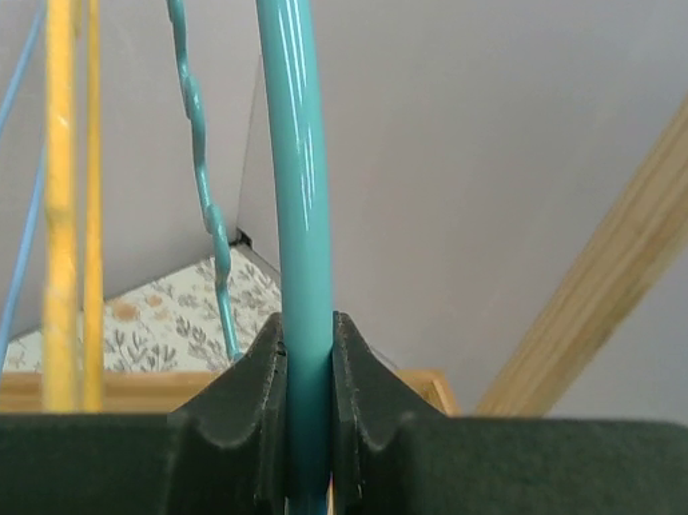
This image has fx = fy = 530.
> depth of the point at (x=480, y=187)
roughly 0.523 m
> Give me the depth of the point at (x=480, y=324).
roughly 0.574 m
> how far apart the point at (x=6, y=58) and the point at (x=683, y=498)
roughly 0.522 m
> Need depth of the point at (x=6, y=58) from the camera.
roughly 0.418 m
> Looking at this photo, what's the depth of the point at (x=683, y=498)?
roughly 0.032 m
> Give the depth of the point at (x=585, y=343) relative to the camera.
roughly 0.356 m
> How long would a straight line from the point at (x=480, y=187) to the point at (x=14, y=406) be?
roughly 0.480 m
